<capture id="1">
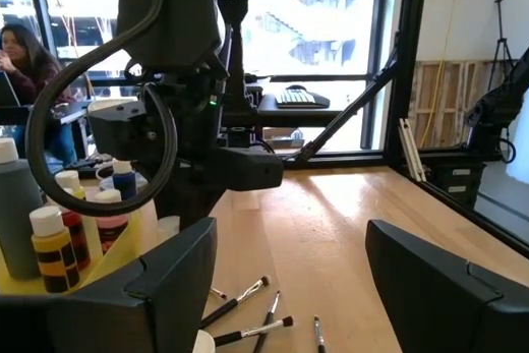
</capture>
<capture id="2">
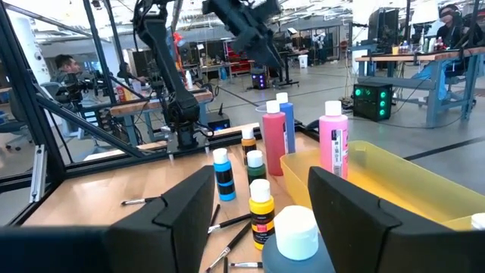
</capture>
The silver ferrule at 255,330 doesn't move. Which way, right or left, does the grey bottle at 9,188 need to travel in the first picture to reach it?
right
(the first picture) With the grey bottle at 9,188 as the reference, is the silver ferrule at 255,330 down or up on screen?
down
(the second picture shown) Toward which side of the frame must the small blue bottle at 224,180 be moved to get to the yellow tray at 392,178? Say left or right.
right
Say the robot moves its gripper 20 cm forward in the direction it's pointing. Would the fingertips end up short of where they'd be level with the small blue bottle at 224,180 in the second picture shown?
yes
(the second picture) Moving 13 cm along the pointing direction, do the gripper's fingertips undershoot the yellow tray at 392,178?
yes
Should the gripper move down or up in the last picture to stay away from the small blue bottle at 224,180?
up
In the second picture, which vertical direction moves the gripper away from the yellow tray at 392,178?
up
